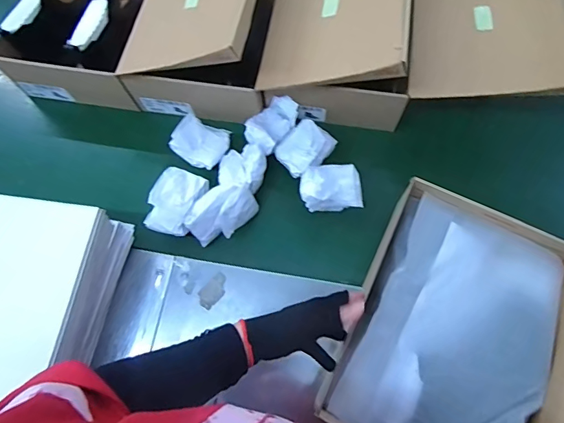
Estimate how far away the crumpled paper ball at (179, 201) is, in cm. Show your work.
Opposite edges: (188, 171), (159, 233)
Physical size ≈ 11.5 cm
Size in the image = √((188 - 159)² + (233 - 171)²) = 68 px
Focal length ≈ 430 px
Distance from the camera = focal length · physical size / size in the image = 430 · 11.5 / 68 = 72.7 cm
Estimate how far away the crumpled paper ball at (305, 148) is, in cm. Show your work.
Opposite edges: (324, 129), (287, 170)
Physical size ≈ 9.7 cm
Size in the image = √((324 - 287)² + (170 - 129)²) = 55 px
Distance from the camera = focal length · physical size / size in the image = 430 · 9.7 / 55 = 75.8 cm
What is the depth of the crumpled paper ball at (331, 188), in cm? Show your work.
Opposite edges: (299, 188), (361, 188)
Physical size ≈ 10.8 cm
Size in the image = 361 - 299 = 62 px
Distance from the camera = focal length · physical size / size in the image = 430 · 10.8 / 62 = 74.9 cm
